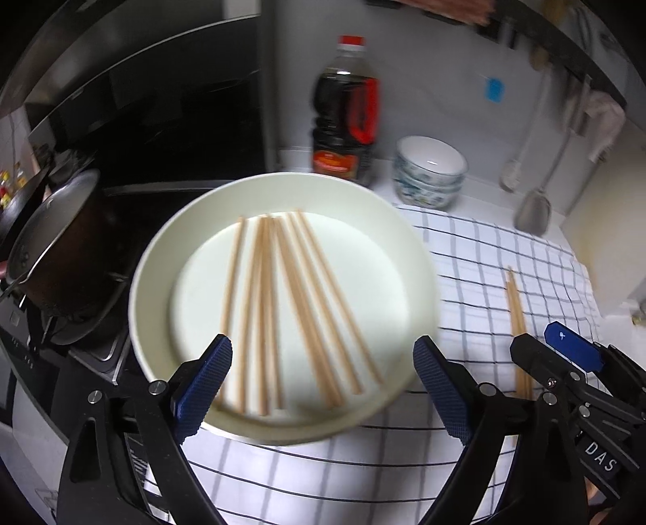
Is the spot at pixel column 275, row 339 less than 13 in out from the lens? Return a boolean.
True

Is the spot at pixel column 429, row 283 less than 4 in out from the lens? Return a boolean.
False

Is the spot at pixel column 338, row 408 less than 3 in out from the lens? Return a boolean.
False

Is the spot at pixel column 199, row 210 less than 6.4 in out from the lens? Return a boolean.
False

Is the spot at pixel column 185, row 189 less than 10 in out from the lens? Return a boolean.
False

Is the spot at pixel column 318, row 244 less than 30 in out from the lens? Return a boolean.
True

